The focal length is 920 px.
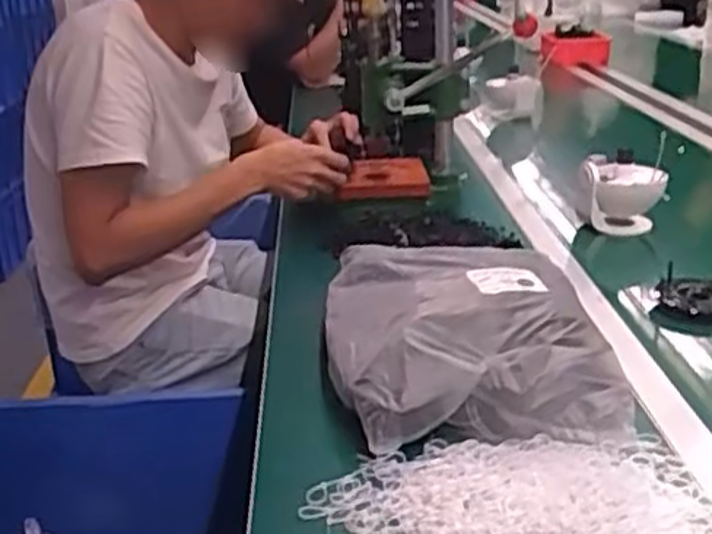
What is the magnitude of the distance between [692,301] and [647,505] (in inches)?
15.88

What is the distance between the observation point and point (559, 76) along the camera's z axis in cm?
273.7

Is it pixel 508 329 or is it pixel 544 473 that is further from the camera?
pixel 508 329

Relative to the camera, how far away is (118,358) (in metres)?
1.368

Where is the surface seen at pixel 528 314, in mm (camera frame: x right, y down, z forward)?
(160, 44, 854)

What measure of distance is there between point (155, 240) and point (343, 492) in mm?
621

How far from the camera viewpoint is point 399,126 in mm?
1454

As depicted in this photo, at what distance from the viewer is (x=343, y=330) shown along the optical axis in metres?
0.878

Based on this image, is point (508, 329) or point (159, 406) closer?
point (508, 329)

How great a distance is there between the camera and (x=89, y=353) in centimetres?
137.1

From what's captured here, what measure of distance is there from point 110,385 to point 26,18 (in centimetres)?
139.3

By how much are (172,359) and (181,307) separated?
8.3cm

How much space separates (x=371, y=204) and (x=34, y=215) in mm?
497

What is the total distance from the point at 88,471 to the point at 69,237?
0.335 meters

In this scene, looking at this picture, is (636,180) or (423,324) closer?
(423,324)

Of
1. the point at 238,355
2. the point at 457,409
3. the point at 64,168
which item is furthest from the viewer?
the point at 238,355

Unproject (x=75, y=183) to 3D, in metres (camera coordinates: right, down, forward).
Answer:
(-0.365, -0.109, 1.187)

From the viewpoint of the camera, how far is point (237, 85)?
59.42 inches

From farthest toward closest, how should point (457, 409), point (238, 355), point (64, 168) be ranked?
point (238, 355)
point (64, 168)
point (457, 409)

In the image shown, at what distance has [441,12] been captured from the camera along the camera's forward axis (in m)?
1.535

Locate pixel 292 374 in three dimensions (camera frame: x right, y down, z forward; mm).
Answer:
(-64, 107, 919)

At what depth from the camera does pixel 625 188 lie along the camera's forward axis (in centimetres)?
127.2

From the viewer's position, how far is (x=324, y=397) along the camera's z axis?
2.819ft
